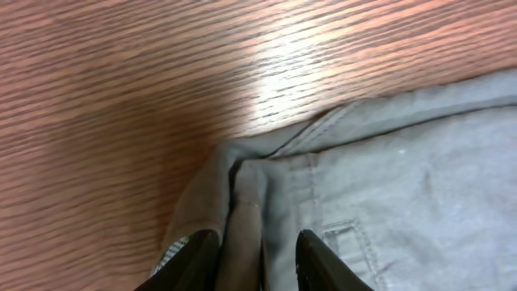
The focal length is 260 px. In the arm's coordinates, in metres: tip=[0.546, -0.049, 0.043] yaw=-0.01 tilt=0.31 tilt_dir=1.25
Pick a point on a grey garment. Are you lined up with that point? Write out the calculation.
Grey garment: at (388, 175)
Going straight down, the gripper lands at: (252, 210)
Error right in the image: about 0.078 m
Error up in the image: about 0.010 m
Image right, in the arm's axes = (cos(yaw), sin(yaw)) = (cos(-0.01), sin(-0.01)) = (1.000, -0.010)
Image up, in the arm's axes = (-sin(yaw), cos(yaw)) = (0.010, 1.000)
Move = error right * image right + error up * image up = 0.078 * (1.000, -0.010) + 0.010 * (0.010, 1.000) = (0.078, 0.009) m
Goal = tip + move = (0.546, -0.049) + (0.078, 0.009) = (0.624, -0.040) m
Length of the move = sqrt(0.078^2 + 0.009^2) = 0.079 m
Lined up (within 0.02 m)? 0.079 >= 0.02, so no
